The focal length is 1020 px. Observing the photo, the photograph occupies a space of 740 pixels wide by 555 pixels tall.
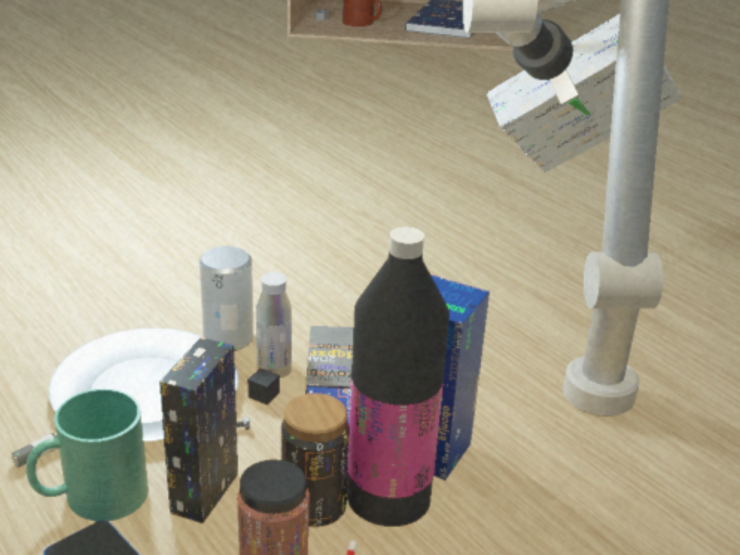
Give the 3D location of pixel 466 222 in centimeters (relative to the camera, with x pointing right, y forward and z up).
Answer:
(14.9, 161.1, 8.5)

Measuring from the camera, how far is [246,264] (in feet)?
4.042

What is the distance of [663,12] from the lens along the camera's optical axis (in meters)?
1.081

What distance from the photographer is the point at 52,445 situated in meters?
0.974

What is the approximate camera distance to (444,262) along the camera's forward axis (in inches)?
59.01

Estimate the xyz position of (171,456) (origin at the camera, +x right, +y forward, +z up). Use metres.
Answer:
(-0.194, 0.982, -0.176)

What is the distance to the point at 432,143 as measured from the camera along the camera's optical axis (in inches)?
73.77

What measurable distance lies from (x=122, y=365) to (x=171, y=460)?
0.285m

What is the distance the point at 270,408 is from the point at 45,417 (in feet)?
0.861

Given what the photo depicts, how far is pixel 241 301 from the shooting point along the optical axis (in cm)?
124.6

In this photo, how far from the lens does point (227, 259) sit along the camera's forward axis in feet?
4.058

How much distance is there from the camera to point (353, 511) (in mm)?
1043

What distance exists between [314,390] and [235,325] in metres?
0.151

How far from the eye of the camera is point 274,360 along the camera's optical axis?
1.221 metres

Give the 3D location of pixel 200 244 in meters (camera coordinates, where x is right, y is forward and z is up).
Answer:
(-0.256, 1.517, 0.050)
